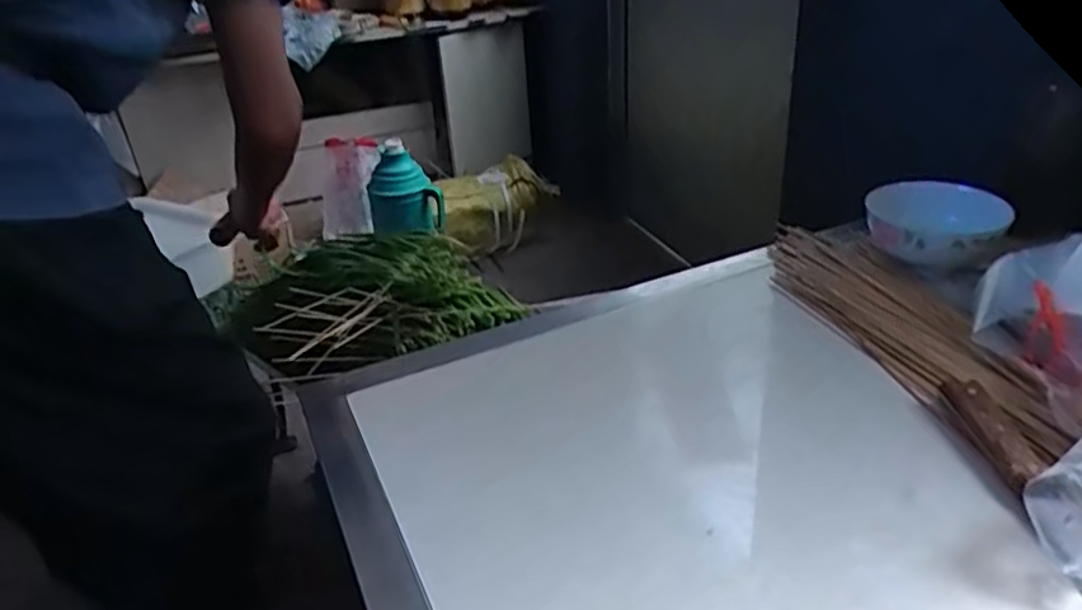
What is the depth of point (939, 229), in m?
0.757
